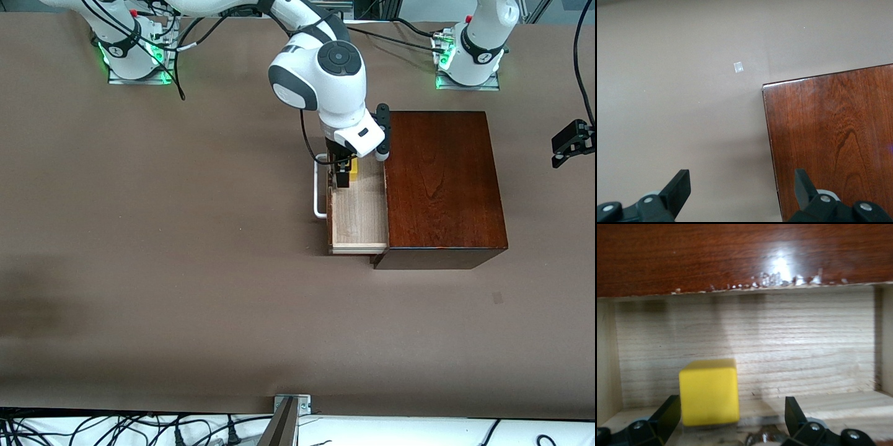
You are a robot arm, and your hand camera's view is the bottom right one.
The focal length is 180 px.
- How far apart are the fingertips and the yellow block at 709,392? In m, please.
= 0.027
